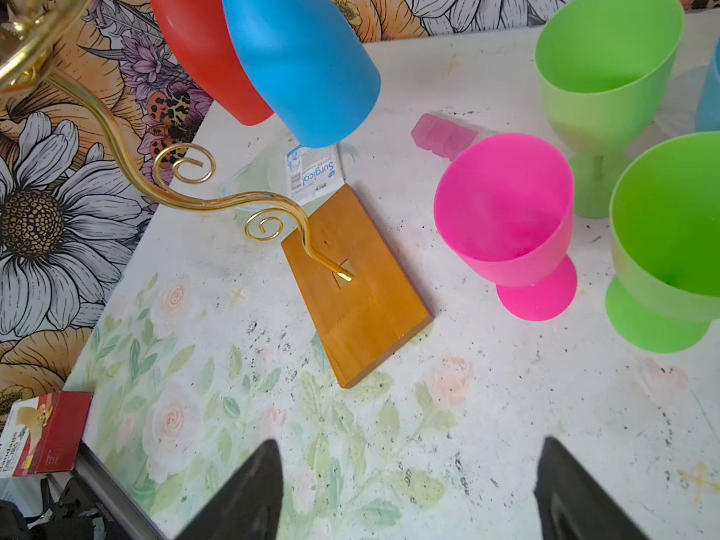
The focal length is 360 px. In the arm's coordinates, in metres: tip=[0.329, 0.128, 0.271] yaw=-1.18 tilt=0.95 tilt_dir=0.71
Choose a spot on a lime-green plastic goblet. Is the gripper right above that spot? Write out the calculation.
Lime-green plastic goblet: pixel (608, 42)
Spot straight below the gripper: (535, 433)
Gap right in the image ~ 0.100 m
Gap up in the image ~ 0.244 m
Image right, in the arm's axes = (cos(yaw), sin(yaw)) = (cos(-1.18), sin(-1.18)) = (0.381, -0.925)
Image up, in the arm's axes = (-sin(yaw), cos(yaw)) = (0.925, 0.381)
Move = gap right * image right + gap up * image up = 0.100 * (0.381, -0.925) + 0.244 * (0.925, 0.381) = (0.264, 0.000) m
Goal = tip + move = (0.329, 0.128) + (0.264, 0.000) = (0.593, 0.128) m
Distance to move = sqrt(0.264**2 + 0.000**2) = 0.264 m
Lined up (within 0.02 m)? 0.264 >= 0.02, so no
